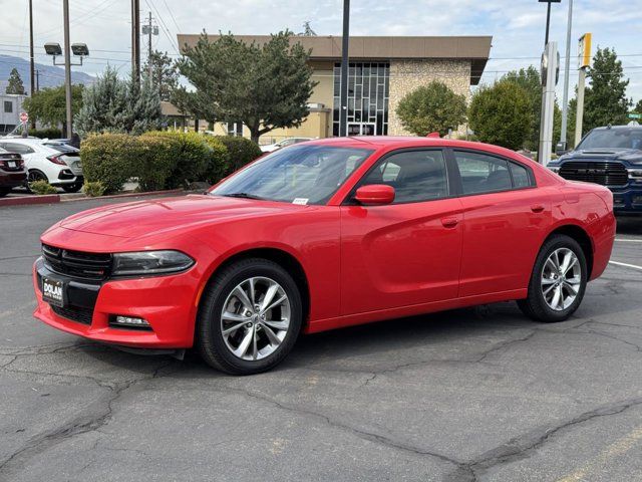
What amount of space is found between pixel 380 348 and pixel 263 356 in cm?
113

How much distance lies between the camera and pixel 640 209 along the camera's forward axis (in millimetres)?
13758

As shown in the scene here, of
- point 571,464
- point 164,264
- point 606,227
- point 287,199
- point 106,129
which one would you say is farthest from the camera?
point 106,129

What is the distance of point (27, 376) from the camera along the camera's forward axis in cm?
501

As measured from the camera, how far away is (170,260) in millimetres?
4688

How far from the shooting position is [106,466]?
3.63 meters

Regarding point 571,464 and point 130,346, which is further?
point 130,346

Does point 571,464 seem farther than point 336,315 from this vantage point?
No

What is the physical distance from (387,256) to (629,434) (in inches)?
80.6

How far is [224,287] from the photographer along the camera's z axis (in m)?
4.81

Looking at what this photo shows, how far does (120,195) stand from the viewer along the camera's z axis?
19422mm

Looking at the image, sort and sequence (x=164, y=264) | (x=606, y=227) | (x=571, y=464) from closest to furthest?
(x=571, y=464), (x=164, y=264), (x=606, y=227)

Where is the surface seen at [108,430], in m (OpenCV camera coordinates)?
(-1.14, 1.01, 4.09)

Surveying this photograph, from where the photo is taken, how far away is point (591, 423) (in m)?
4.30

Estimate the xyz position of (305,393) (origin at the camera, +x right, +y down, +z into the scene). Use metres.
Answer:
(-0.10, 0.94, 4.73)

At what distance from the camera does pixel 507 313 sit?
7152mm

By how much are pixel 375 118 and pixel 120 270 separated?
241 feet

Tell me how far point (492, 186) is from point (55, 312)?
355cm

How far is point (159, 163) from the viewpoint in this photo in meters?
19.9

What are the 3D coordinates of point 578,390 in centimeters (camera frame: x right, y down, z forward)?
(165, 96, 490)

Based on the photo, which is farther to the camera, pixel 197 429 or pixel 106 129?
pixel 106 129

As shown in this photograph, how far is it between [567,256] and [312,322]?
2.70 m

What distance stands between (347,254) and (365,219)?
0.98 ft
